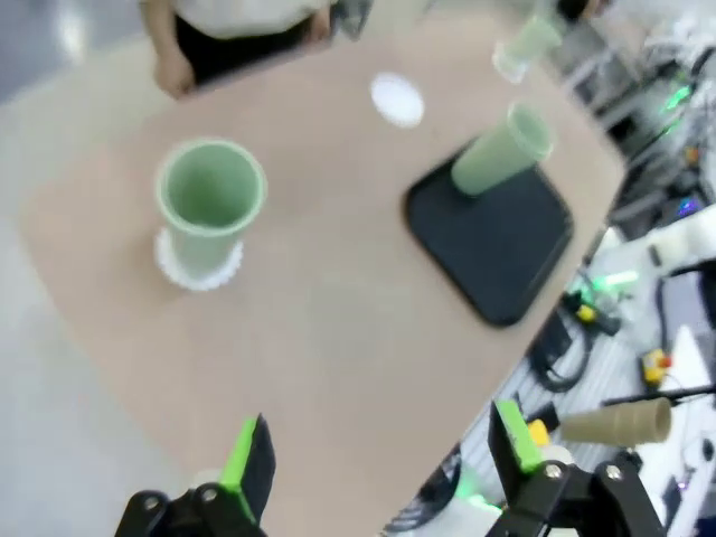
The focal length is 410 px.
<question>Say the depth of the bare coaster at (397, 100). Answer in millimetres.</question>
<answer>643 millimetres.</answer>
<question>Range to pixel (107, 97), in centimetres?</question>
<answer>133.8 centimetres.</answer>
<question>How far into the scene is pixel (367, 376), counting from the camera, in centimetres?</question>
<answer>49.1 centimetres.</answer>
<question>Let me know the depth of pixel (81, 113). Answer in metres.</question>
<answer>1.278 metres.</answer>
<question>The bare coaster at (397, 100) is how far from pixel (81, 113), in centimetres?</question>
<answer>138.2 centimetres.</answer>
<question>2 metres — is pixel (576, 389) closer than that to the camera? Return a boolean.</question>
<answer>True</answer>
